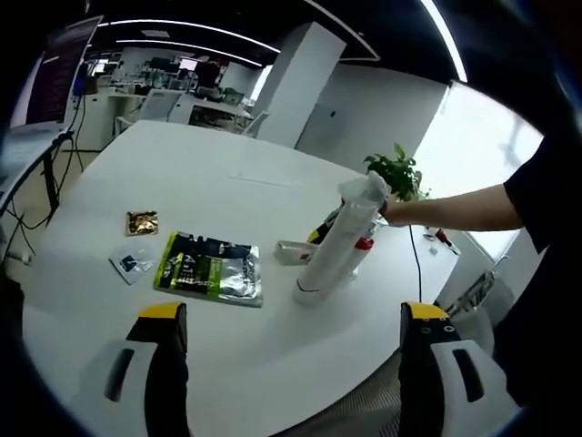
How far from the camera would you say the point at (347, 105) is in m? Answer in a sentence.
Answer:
Looking through the camera, the point at (347, 105) is about 3.0 meters away.
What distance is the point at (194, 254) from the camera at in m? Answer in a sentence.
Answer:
From the viewpoint of this photo, the point at (194, 254) is 0.3 meters away.
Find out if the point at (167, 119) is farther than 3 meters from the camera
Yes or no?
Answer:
No.
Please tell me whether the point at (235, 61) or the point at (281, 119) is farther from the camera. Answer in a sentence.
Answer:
When the point at (235, 61) and the point at (281, 119) are compared by camera distance, the farther is the point at (235, 61).
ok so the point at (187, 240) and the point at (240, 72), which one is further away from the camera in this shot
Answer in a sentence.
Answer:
For the point at (187, 240) versus the point at (240, 72), the deeper object is the point at (240, 72).
